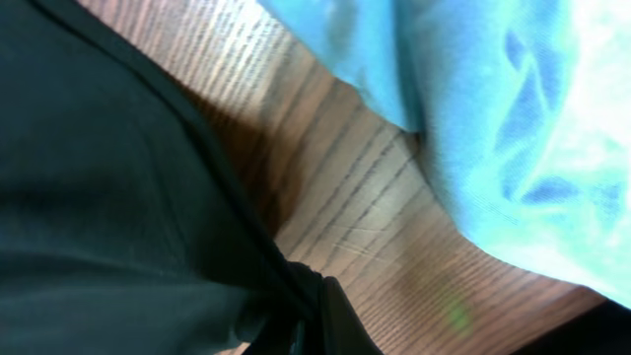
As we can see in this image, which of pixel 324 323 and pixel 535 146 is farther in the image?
pixel 535 146

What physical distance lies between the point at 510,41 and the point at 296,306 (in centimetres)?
8.9

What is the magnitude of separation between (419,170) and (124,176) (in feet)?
0.419

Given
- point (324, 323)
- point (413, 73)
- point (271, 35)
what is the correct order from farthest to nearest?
point (271, 35)
point (413, 73)
point (324, 323)

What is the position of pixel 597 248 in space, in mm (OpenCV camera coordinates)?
(112, 28, 124)

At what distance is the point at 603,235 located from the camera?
12.1 centimetres

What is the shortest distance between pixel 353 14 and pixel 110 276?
164 mm

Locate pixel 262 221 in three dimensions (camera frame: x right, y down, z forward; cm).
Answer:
(-2.4, 2.1, 15.3)

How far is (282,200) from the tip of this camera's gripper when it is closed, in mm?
60

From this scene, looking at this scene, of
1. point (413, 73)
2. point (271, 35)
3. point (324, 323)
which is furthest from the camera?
point (271, 35)

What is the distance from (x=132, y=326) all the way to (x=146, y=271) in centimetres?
6.0

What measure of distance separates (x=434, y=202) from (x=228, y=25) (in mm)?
111

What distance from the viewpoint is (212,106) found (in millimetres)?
127

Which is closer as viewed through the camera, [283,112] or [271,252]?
[283,112]

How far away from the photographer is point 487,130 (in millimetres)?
91

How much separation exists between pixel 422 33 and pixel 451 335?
0.177m

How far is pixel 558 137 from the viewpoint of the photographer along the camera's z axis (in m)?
0.106

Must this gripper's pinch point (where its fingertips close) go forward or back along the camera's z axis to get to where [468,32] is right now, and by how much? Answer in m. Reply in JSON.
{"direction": "back", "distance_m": 0.020}

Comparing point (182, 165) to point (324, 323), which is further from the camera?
point (182, 165)

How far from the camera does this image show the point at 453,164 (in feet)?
0.327

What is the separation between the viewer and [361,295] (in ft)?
0.575

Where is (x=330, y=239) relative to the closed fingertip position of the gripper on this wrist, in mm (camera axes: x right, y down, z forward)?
(9, -4, 62)

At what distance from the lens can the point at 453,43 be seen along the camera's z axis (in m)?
0.078

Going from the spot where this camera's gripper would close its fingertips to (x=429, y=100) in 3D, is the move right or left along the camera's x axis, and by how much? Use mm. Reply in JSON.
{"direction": "right", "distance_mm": 33}

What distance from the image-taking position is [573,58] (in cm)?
9.8

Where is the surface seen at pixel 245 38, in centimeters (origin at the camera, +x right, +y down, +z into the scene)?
(-2.4, -4.9, 11.4)

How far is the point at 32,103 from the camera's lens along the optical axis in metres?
0.129
